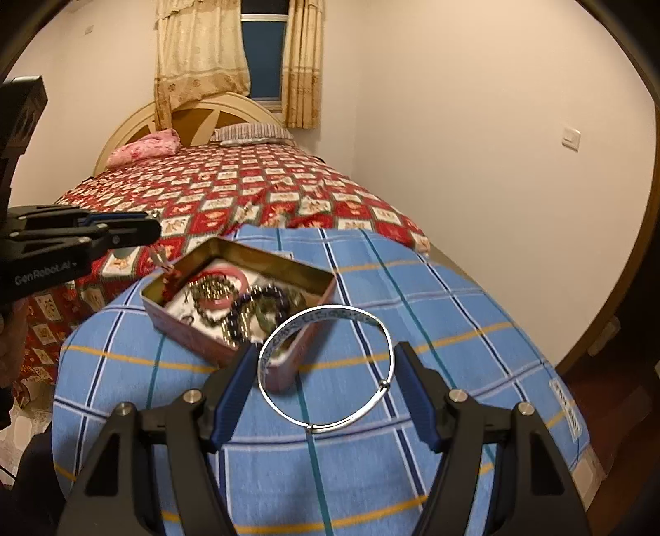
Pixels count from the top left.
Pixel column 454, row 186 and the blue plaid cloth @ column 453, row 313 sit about 1258 mm from each other.
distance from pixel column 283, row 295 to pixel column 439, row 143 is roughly 1515 mm
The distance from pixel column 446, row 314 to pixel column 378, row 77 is 2209 mm.
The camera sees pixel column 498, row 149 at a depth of 894 mm.
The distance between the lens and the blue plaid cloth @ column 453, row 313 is 302 mm.
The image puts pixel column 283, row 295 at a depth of 271 mm.
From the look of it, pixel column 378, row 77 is 1587 mm from the camera.
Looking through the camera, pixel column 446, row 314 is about 301 mm away.
